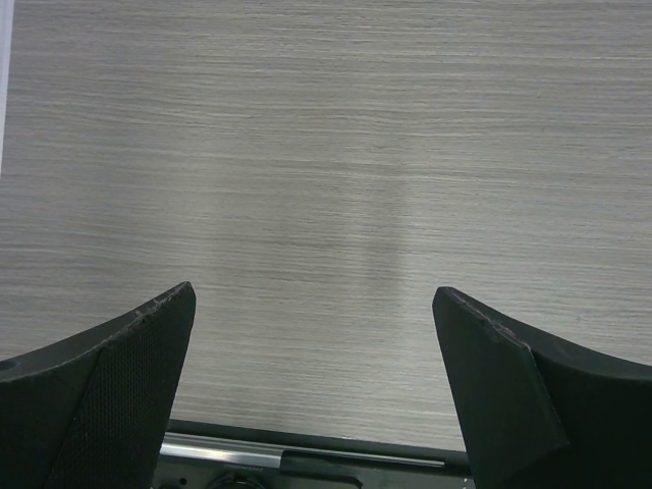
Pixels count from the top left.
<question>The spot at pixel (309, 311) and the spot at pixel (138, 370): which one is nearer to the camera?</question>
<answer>The spot at pixel (138, 370)</answer>
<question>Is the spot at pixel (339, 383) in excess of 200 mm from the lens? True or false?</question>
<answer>True</answer>
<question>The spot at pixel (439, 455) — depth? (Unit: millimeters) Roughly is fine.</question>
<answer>329 mm</answer>
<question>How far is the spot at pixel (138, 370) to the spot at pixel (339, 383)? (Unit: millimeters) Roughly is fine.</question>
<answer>254 mm</answer>
